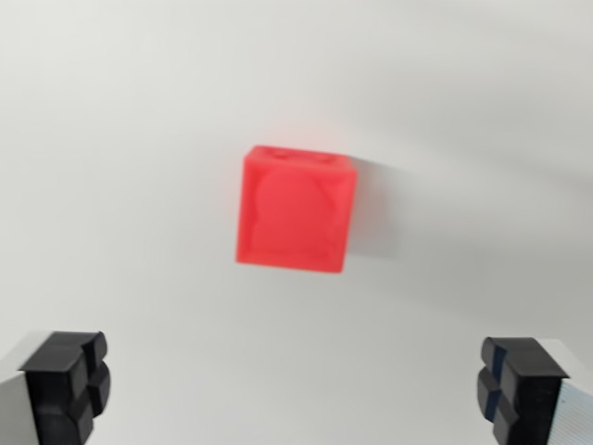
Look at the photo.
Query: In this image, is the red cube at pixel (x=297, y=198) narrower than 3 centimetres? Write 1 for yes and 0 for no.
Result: 0
